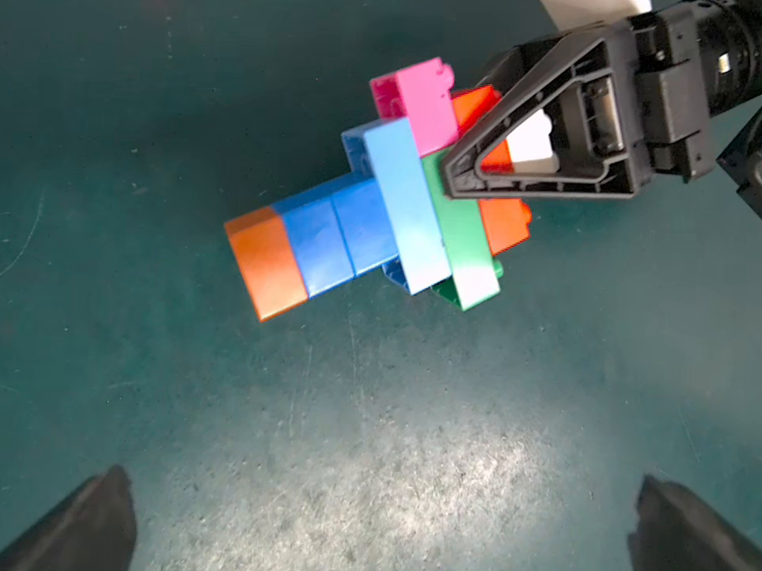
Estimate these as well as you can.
Measured along the approach axis, the fingertips are short of the orange brick at column 258, row 232 by 4 inches.
Relative to the end effector, the orange brick at column 258, row 232 falls on the left.
